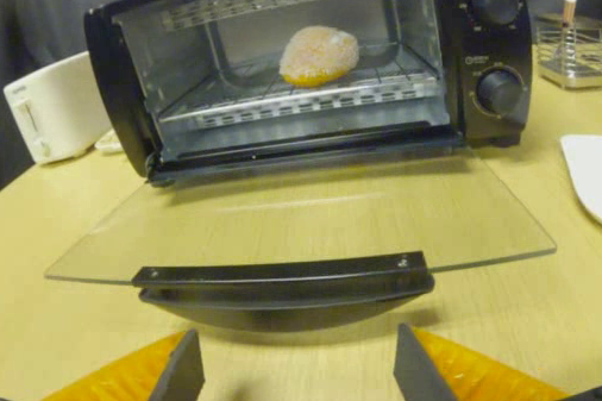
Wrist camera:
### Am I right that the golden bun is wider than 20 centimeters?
no

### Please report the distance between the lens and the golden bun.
32.3 centimeters

